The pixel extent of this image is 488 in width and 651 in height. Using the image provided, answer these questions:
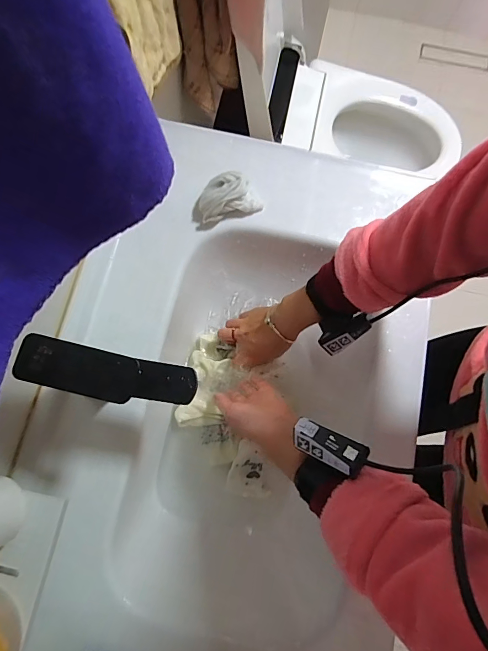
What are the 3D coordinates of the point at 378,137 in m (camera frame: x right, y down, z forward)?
(0.398, -0.557, 1.134)

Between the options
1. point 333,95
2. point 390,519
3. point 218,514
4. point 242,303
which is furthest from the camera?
point 333,95

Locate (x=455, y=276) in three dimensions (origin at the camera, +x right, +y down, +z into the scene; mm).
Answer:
(202, -47, 365)

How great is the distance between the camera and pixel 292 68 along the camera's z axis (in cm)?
110.8

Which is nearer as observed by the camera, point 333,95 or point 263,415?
point 263,415

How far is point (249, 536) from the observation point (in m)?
0.527

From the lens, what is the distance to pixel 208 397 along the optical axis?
59.9 centimetres

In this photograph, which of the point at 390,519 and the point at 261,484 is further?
the point at 261,484

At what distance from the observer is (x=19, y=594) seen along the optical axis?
327 mm

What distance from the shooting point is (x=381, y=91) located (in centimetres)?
111.5

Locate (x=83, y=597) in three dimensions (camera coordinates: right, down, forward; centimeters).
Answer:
(-18.4, 31.2, 44.0)

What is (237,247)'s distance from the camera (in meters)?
0.585

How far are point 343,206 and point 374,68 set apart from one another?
170.2 centimetres

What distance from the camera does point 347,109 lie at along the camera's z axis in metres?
1.103

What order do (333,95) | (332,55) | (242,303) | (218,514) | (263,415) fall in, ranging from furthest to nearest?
(332,55) > (333,95) > (242,303) > (218,514) > (263,415)

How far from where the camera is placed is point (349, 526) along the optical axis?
1.099 feet

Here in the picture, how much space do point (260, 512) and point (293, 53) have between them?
115.6 cm

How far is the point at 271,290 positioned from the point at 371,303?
0.223 meters

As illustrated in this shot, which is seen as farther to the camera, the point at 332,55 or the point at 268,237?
the point at 332,55

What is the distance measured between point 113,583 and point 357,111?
4.038 ft

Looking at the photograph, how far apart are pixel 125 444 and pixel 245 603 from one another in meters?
0.245

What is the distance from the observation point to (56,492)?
0.470 m

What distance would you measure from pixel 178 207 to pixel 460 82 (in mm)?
1736
